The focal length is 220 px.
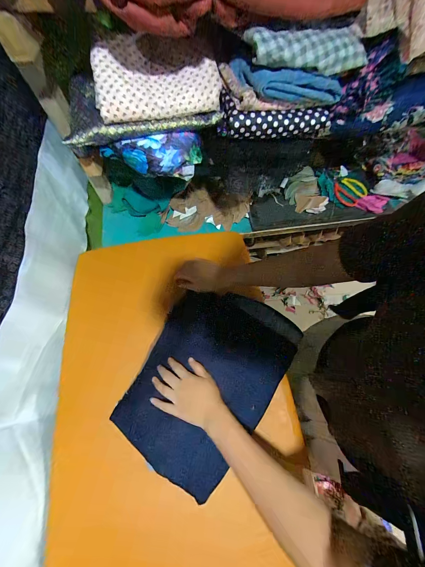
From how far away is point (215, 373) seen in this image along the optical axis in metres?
0.463

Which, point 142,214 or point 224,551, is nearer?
point 224,551

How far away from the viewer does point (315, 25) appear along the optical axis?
0.383 metres

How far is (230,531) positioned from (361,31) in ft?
3.694

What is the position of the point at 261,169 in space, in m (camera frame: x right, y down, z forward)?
(0.143, -0.329, 0.641)

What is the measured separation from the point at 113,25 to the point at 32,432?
0.815 m

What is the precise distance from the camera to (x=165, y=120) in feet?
1.550

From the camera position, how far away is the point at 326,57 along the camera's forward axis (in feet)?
1.298

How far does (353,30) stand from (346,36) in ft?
0.067

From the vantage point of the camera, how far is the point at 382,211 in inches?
30.79

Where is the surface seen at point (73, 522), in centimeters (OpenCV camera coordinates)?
(-31.3, 53.9, 49.8)

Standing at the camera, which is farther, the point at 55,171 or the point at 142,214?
the point at 142,214

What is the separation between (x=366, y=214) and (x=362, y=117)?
12.73 inches

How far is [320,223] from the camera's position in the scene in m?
0.790

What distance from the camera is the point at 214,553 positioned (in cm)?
52.2

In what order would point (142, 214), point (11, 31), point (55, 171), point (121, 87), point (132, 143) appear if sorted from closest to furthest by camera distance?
point (11, 31)
point (121, 87)
point (132, 143)
point (55, 171)
point (142, 214)

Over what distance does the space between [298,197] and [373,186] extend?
0.283 metres

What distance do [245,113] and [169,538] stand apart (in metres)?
0.981

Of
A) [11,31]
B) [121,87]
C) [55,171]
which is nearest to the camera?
[11,31]

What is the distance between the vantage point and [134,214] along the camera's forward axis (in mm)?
763

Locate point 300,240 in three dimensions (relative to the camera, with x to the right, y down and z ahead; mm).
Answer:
(401, -193, 1004)

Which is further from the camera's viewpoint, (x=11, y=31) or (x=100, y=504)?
(x=100, y=504)

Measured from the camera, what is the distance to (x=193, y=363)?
0.437 m
